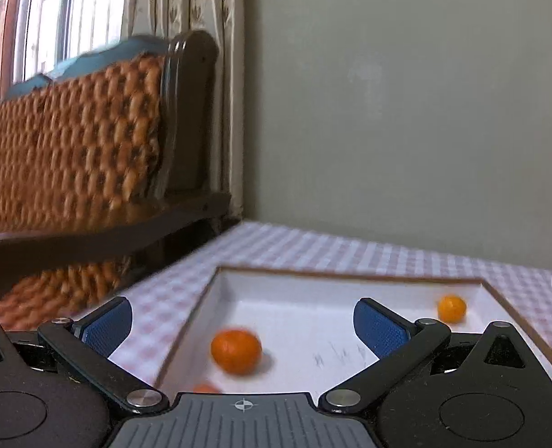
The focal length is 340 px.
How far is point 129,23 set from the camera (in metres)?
0.66

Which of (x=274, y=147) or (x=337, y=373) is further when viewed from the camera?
(x=274, y=147)

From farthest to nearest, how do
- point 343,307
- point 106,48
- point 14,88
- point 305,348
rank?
point 14,88
point 106,48
point 343,307
point 305,348

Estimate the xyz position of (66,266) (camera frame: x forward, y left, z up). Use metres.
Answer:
(0.331, 0.237, -0.049)

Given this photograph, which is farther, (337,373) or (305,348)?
(305,348)

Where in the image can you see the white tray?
(522, 325)

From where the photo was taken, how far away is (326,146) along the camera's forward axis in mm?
648

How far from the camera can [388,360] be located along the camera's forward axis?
3.01 inches

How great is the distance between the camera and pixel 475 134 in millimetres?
523

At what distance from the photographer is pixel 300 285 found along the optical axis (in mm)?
370

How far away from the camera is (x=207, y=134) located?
2.171ft

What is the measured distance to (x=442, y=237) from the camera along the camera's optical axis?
1.943ft

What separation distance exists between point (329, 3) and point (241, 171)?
0.40 metres

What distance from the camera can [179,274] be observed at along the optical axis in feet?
1.46

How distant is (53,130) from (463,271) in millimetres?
934

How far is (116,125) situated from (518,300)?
75.5 centimetres

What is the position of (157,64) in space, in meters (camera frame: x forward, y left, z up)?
(0.566, 0.220, 0.305)

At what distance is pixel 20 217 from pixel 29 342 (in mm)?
899
